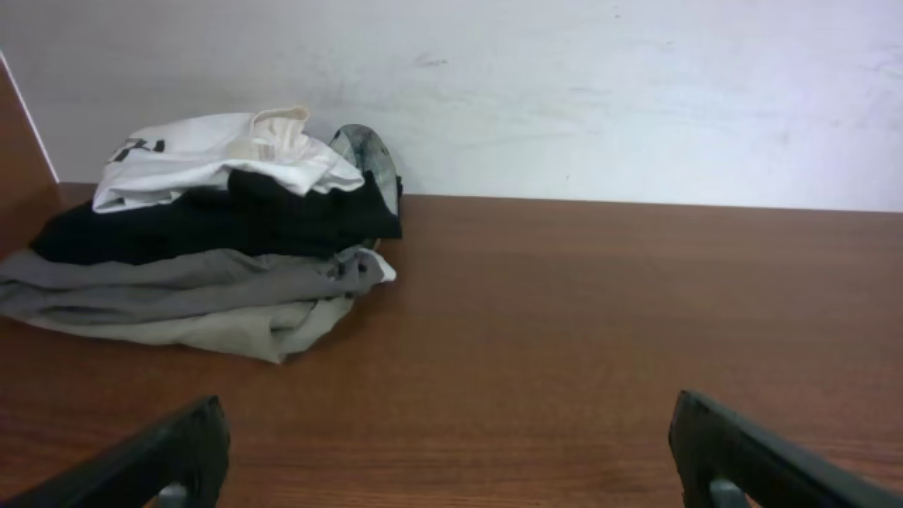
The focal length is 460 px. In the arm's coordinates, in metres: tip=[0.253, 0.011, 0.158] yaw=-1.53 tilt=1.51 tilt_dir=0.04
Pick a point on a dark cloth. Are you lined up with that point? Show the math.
Dark cloth: pixel (251, 218)
Going straight down, the gripper lands: below the image
Gap right in the image ~ -0.156 m
Gap up in the image ~ 0.260 m
Image right, in the arm's axes = (cos(yaw), sin(yaw)) = (cos(-1.53), sin(-1.53)) = (0.041, -0.999)
Image up, in the arm's axes = (-sin(yaw), cos(yaw)) = (0.999, 0.041)
Move = gap right * image right + gap up * image up = -0.156 * (0.041, -0.999) + 0.260 * (0.999, 0.041) = (0.253, 0.167) m
Target = tip + move = (0.253, 0.011) + (0.253, 0.167) = (0.506, 0.178) m
Length of the move = sqrt(0.253**2 + 0.167**2) = 0.303 m
Lined up (within 0.02 m)? 0.303 >= 0.02, so no
